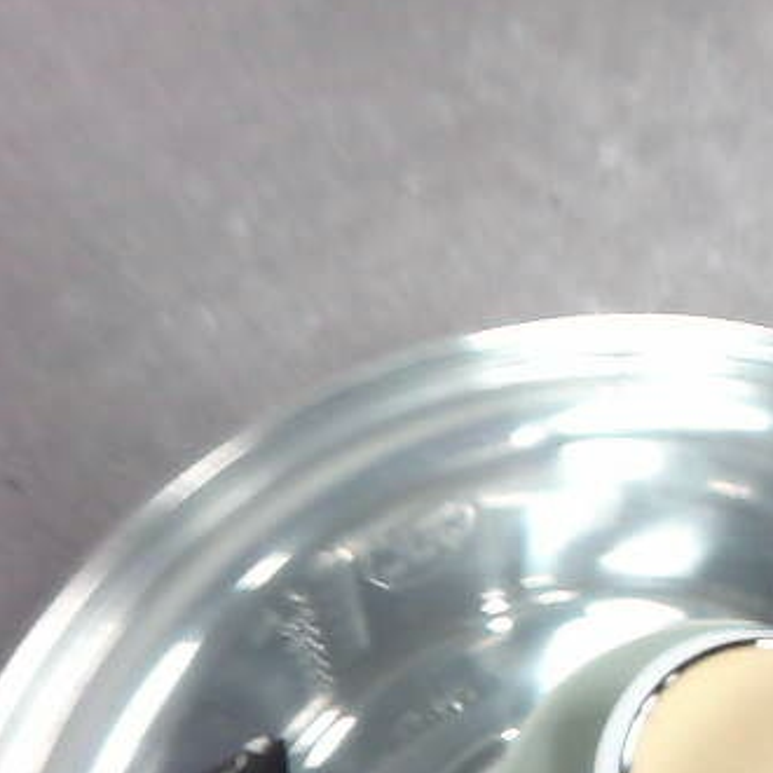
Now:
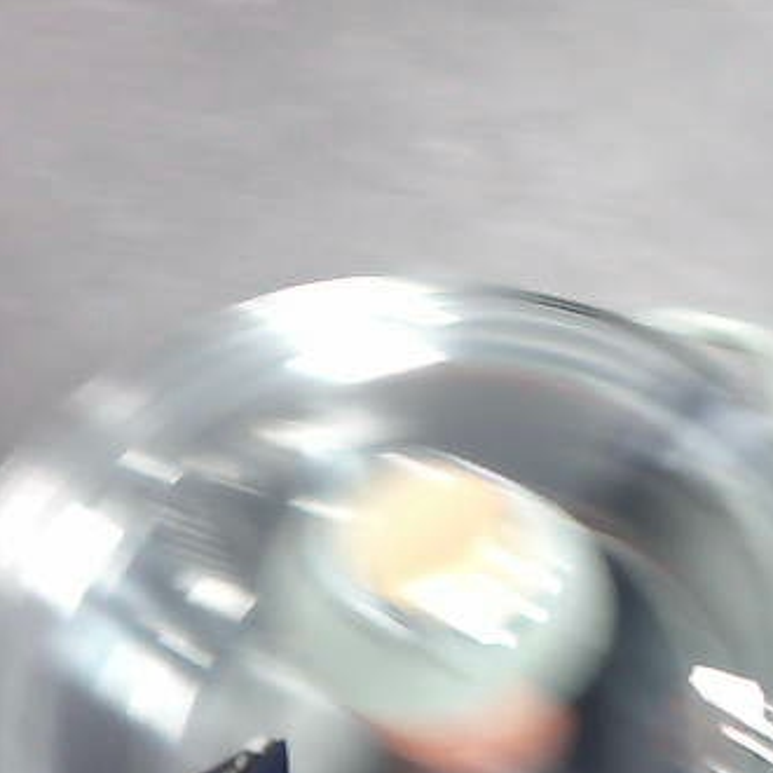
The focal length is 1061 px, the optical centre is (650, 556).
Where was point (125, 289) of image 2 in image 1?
[222, 301]
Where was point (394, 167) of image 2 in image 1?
[550, 175]
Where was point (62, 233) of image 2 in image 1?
[150, 227]
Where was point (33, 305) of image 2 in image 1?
[109, 314]
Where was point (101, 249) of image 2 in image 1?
[196, 250]
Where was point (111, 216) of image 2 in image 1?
[210, 211]
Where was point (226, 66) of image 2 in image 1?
[357, 44]
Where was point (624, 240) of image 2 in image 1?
out of view
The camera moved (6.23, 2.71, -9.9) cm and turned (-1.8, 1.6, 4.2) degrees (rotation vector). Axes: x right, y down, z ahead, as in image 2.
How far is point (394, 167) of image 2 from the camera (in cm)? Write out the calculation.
In image 1: (550, 175)
Lens distortion: small
Corrected for the turn = (550, 175) rotated by (1.8, -1.6, -4.2) degrees = (489, 145)
Parallax in x = 489 - 394 = 95 px
Pixels from centre = 489 - 650 = -161 px
Depth = (focal length * move right - pixels from centre * move ahead) / parallax = (1061 * 6.23 - (-161) * (-9.9)) / 95 = (6610.03 - 1593.9) / 95 = 5016.13 / 95 = 52.8 cm
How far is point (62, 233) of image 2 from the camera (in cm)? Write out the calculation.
In image 1: (150, 227)
Lens distortion: small
Corrected for the turn = (150, 227) rotated by (1.8, -1.6, -4.2) degrees = (83, 225)
Parallax in x = 83 - 62 = 21 px
Pixels from centre = 83 - 650 = -567 px
Depth = (focal length * move right - pixels from centre * move ahead) / parallax = (1061 * 6.23 - (-567) * (-9.9)) / 21 = (6610.03 - 5613.3) / 21 = 996.73 / 21 = 47.5 cm
